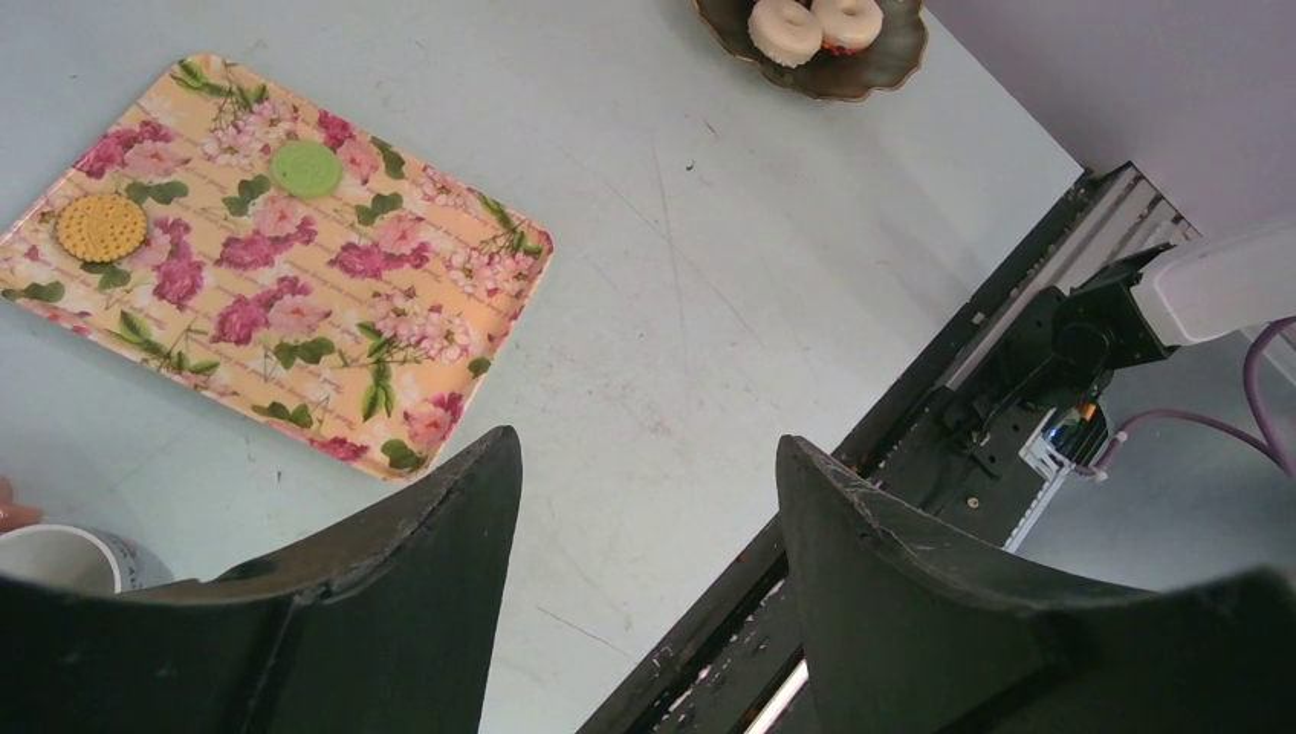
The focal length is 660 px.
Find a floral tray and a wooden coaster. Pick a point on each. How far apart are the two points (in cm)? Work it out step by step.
Floral tray: at (326, 309), depth ≈ 44.7 cm
Wooden coaster: at (101, 228), depth ≈ 42.1 cm
Difference across the image ≈ 14.3 cm
Depth difference = 44.7 - 42.1 = 2.6 cm
Straight-line distance = √(difference across the image² + depth difference²) = √(14.3² + 2.6²) = 14.5 cm
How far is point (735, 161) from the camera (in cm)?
57.8
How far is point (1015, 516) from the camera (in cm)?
53.6
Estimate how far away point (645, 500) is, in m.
0.47
